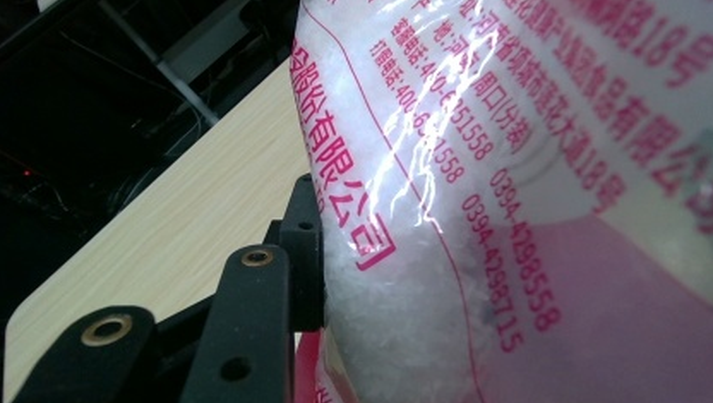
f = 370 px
- Check which of the surface at <158, 299> and the surface at <95, 158> is farther from the camera. Answer in JSON.
- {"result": "surface at <95, 158>"}
- Of the surface at <182, 208> and the surface at <105, 19>, which one is farther from the camera? Answer in JSON.
- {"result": "surface at <105, 19>"}
- Estimate the distance from the camera to the surface at <43, 186>. Report lengths in feet. Answer in JSON.
- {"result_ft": 5.0}
- distance from camera to the surface at <170, 295>? Report lengths in feet. Answer in JSON.
- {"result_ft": 1.0}
